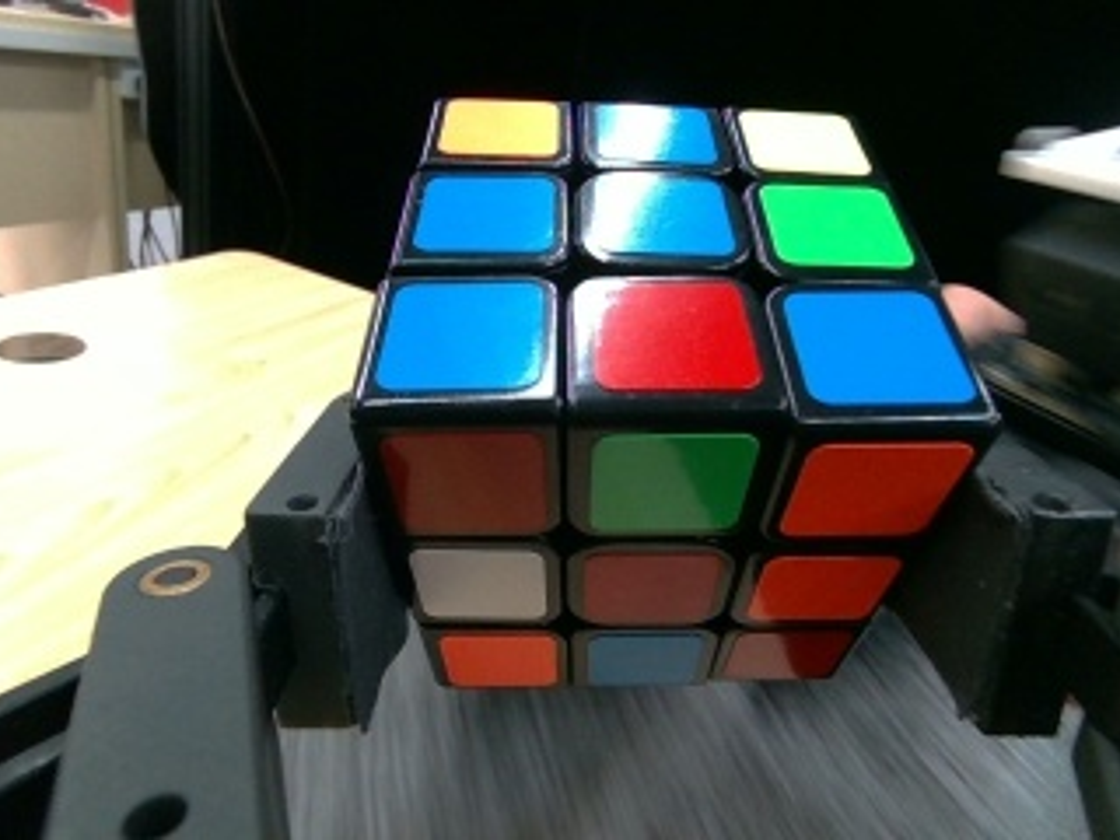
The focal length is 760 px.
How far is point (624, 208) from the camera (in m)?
0.089
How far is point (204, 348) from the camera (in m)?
0.496
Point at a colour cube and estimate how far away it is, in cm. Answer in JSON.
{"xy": [677, 418], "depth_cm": 7.4}
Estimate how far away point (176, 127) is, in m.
1.404
